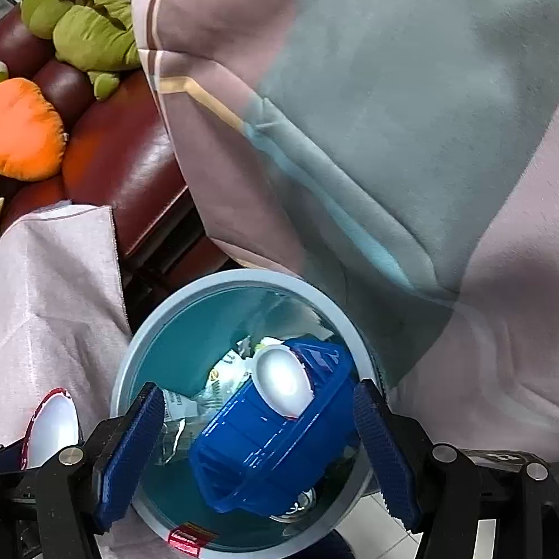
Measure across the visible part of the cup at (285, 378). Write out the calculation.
True span ≈ 4.6 cm
Edges: (262, 397), (303, 365)
Span in pixels = √((303 - 262)² + (397 - 365)²) = 52 px
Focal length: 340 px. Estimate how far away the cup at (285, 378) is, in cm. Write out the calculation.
Distance = focal length · true span / span in pixels = 340 · 4.6 / 52 = 30.1 cm
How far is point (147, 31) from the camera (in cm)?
20.8
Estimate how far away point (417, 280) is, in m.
0.12
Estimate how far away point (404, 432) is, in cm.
8.5
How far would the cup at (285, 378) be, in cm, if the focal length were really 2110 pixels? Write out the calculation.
Distance = focal length · true span / span in pixels = 2110 · 4.6 / 52 = 186.7 cm
